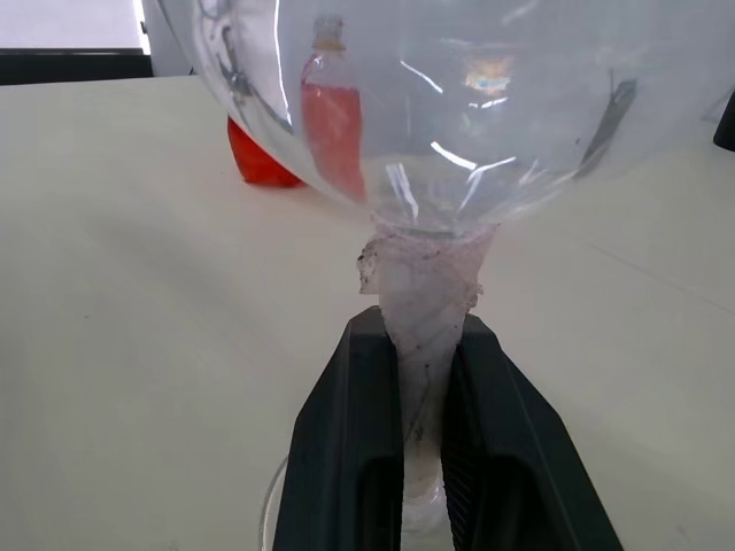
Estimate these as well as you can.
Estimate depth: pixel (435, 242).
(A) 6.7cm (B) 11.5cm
A
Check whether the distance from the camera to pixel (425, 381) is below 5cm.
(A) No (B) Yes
A
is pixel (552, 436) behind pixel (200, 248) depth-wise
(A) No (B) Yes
A
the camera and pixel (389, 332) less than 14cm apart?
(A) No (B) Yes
B
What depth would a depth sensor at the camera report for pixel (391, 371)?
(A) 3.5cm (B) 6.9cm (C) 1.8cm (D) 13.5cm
B
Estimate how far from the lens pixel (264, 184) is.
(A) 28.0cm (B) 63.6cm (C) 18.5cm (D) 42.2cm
A
